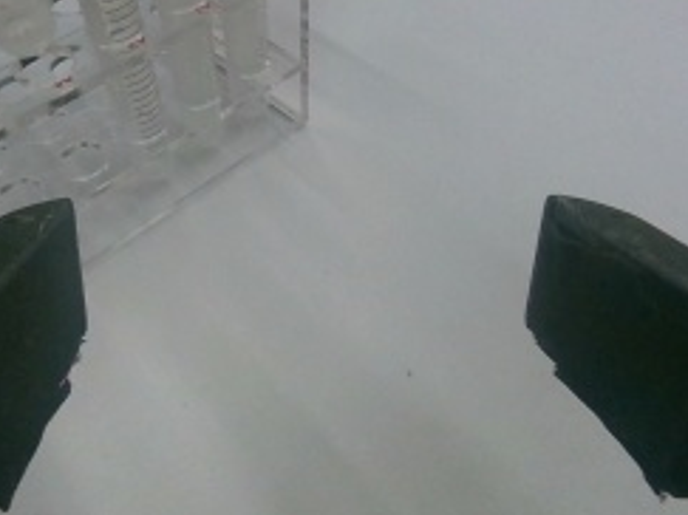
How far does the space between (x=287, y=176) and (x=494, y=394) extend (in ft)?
0.350

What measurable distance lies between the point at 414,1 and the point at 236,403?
22.0cm

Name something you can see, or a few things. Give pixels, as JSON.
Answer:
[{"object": "clear rack", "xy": [18, 114]}]

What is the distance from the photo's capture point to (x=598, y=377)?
0.087m

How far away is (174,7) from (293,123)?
3.07 inches

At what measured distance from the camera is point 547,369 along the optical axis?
0.192 m

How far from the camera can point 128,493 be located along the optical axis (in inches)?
6.40

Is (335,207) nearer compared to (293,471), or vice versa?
(293,471)

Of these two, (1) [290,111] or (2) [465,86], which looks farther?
(2) [465,86]

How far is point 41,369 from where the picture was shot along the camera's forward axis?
0.079 metres

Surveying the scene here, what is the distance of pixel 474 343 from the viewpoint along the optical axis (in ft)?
0.641

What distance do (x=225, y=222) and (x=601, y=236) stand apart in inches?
6.16

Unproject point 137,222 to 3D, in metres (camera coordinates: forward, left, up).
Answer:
(0.216, 0.075, 0.013)

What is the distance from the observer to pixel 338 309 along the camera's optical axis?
0.200 metres

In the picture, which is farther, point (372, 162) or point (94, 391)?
point (372, 162)

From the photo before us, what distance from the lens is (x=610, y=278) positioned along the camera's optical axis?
82 mm

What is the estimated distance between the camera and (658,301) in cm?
7.6

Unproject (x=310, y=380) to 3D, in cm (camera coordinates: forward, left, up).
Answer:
(18.5, 1.1, -3.7)
